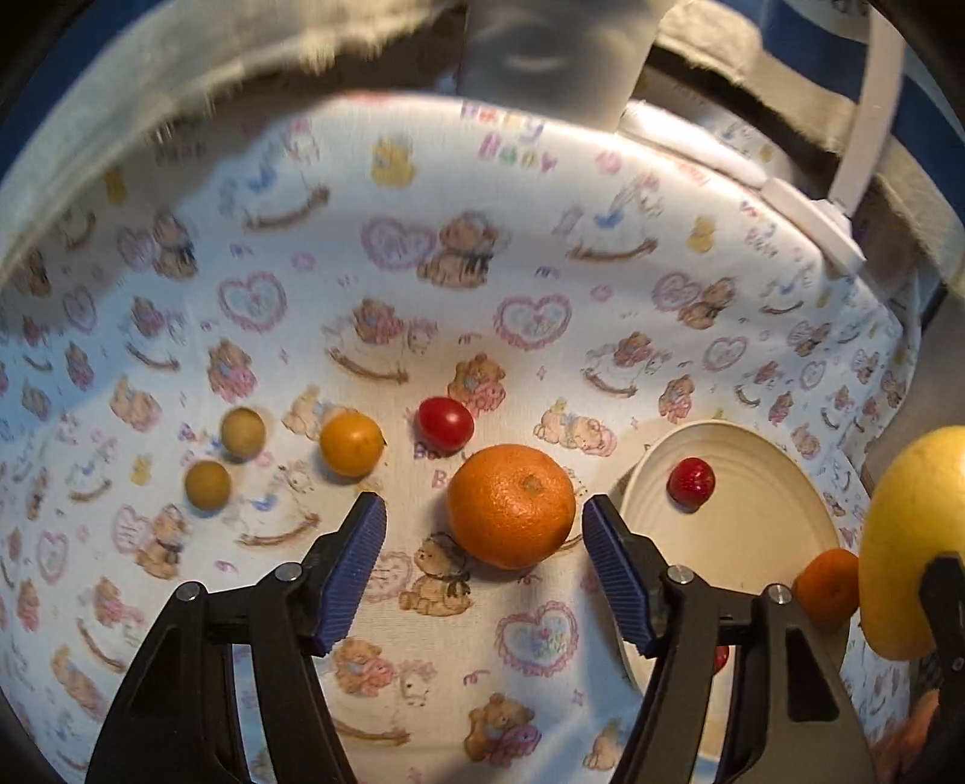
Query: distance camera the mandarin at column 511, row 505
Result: 12.6 cm
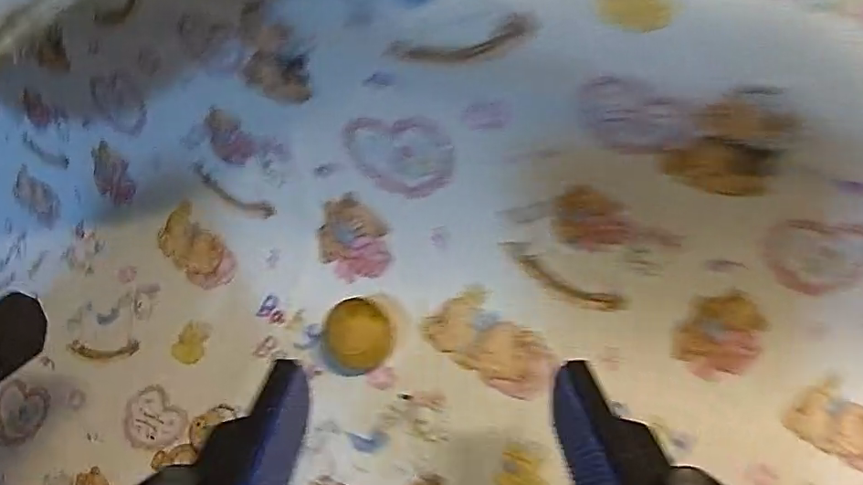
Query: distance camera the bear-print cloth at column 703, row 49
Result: 10.5 cm
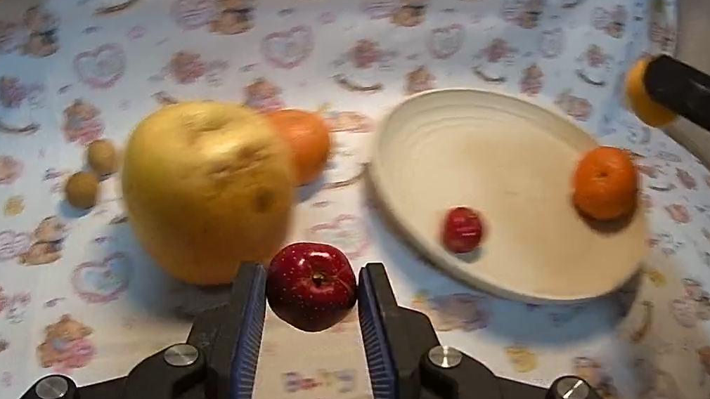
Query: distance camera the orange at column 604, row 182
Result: 22.8 cm
